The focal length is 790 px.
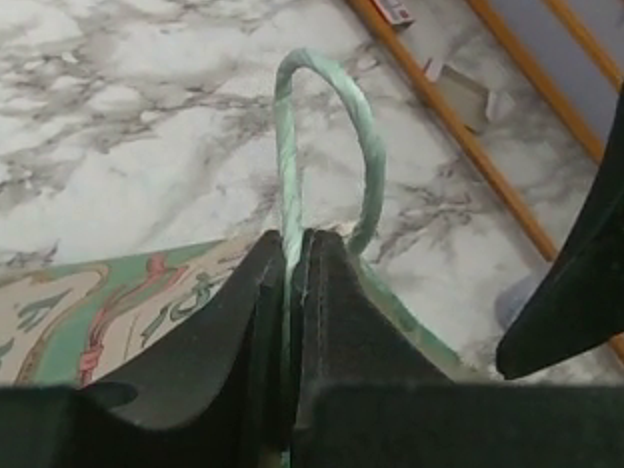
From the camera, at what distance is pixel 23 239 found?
1.650ft

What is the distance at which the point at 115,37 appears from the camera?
61.5cm

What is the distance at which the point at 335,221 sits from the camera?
630 mm

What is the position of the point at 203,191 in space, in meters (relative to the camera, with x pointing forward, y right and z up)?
(0.584, -0.081, 0.033)

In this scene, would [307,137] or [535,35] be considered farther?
[535,35]

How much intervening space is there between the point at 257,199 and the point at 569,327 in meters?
0.344

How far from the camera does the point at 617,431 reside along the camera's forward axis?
0.033m

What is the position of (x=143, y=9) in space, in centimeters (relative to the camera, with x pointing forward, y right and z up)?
(64.3, -14.1, 18.8)

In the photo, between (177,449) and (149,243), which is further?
(149,243)

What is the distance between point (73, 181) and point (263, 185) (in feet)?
0.478

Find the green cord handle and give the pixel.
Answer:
(373,163)

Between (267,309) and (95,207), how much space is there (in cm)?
45.6

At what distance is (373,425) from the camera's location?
0.033m

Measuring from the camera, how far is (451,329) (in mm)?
631

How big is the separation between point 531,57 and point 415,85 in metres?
0.190

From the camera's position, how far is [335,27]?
74.7 centimetres

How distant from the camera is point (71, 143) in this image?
0.551 m

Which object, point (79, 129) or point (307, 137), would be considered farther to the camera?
point (307, 137)
